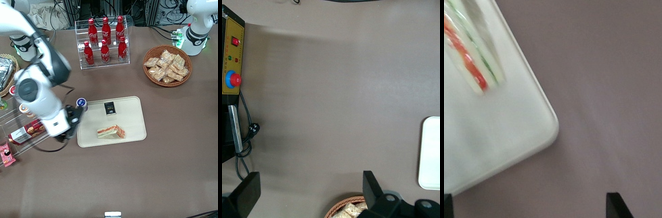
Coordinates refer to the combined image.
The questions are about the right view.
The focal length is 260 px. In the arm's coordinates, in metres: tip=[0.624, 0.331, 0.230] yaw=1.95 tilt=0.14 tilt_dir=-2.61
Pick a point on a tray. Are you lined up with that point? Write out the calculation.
Tray: at (464, 129)
Going straight down, the gripper lands at: (546, 143)
Gap right in the image ≈ -0.122 m
Gap up in the image ≈ 0.023 m
Image right, in the arm's axes = (cos(yaw), sin(yaw)) = (cos(1.95), sin(1.95)) = (-0.370, 0.929)
Image up, in the arm's axes = (-sin(yaw), cos(yaw)) = (-0.929, -0.370)
Move = gap right × image right + gap up × image up = -0.122 × (-0.370, 0.929) + 0.023 × (-0.929, -0.370) = (0.024, -0.122) m
Target = tip + move = (0.624, 0.331) + (0.024, -0.122) = (0.648, 0.209) m
Distance to move = √(0.024² + (-0.122)²) = 0.124 m
Lined up (within 0.02 m)? 0.124 ≥ 0.02, so no
